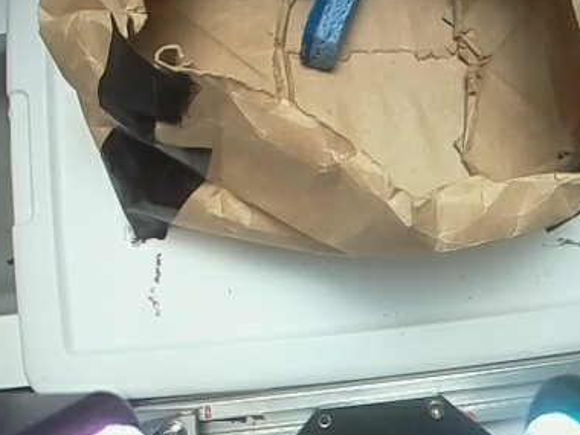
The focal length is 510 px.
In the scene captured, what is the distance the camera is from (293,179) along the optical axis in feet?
0.626

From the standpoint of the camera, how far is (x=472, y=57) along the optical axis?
0.293m

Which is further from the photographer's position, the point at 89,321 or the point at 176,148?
the point at 89,321

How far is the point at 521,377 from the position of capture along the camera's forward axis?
27.1cm

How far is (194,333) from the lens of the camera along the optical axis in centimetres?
29.0

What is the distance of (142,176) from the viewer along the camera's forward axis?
0.757 ft

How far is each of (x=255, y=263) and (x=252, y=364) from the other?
0.057 meters

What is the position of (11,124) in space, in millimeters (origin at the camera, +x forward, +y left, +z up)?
(316, 172, 58)

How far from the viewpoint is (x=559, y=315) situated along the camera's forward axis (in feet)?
0.896

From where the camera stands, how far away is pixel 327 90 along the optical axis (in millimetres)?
299

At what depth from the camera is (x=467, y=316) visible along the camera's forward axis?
278 millimetres

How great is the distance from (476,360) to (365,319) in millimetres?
67

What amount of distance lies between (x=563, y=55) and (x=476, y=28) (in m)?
0.053

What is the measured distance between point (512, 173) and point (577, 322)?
9.4 cm

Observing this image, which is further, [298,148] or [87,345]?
[87,345]

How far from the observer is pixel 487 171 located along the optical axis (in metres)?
0.283

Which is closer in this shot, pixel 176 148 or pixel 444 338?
pixel 176 148

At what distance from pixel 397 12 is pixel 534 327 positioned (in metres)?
0.202

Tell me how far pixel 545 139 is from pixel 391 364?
0.157 metres

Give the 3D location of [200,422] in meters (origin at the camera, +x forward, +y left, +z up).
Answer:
(0.283, 0.052, -0.117)

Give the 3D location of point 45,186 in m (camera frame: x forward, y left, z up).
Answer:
(0.309, 0.148, 0.019)
